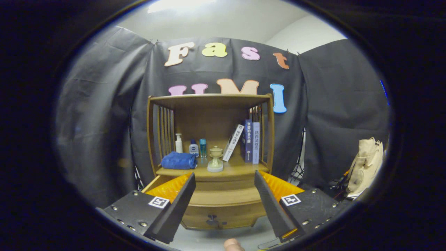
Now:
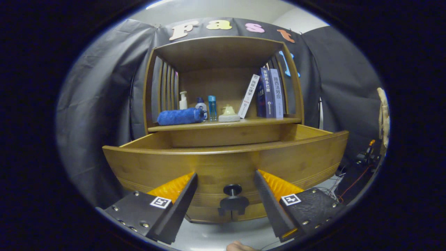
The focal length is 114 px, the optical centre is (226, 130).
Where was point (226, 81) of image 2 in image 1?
[216, 122]
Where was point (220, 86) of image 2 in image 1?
[210, 126]
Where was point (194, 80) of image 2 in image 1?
[188, 119]
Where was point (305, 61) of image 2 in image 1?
[295, 90]
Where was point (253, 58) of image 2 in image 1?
[241, 104]
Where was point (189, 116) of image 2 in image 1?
[185, 165]
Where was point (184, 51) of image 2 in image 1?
[179, 101]
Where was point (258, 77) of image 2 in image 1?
[242, 127]
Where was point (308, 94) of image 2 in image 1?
[292, 128]
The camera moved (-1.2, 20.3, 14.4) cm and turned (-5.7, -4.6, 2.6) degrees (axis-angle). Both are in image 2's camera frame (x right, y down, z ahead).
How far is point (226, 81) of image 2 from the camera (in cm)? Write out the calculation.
In image 1: (216, 122)
Lens distortion: too large to triangulate
Estimated depth ≈ 64.7 cm
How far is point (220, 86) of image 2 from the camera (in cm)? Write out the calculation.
In image 1: (210, 126)
Lens distortion: too large to triangulate
Estimated depth ≈ 65.0 cm
